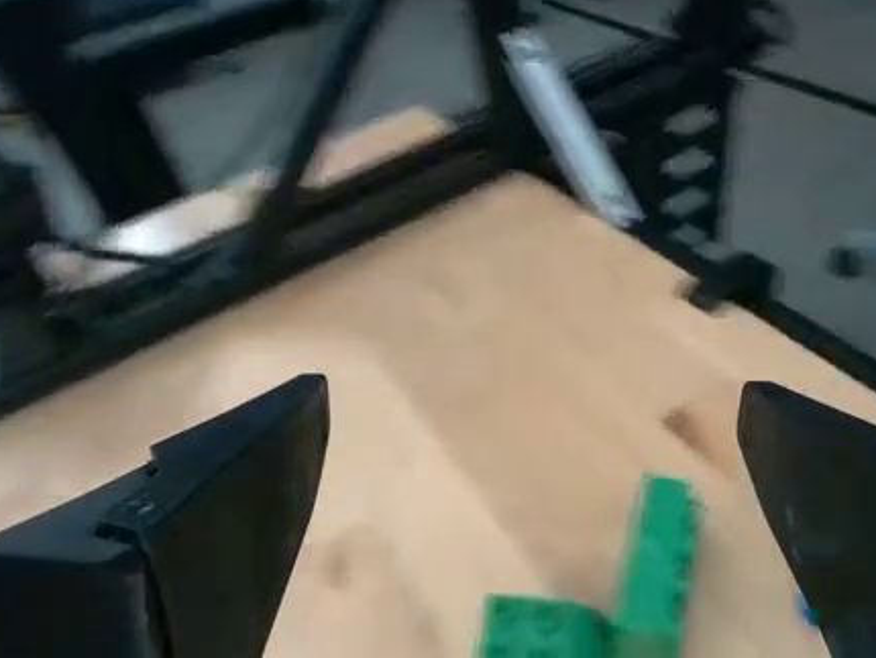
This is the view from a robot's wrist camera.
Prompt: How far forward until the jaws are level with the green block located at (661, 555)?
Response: 10.1 cm

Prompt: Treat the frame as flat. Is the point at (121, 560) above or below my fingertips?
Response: below

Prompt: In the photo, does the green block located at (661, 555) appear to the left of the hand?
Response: no

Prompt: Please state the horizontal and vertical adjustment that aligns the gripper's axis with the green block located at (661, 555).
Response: right 5.6 cm and down 11.9 cm

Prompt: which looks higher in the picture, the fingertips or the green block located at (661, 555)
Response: the fingertips

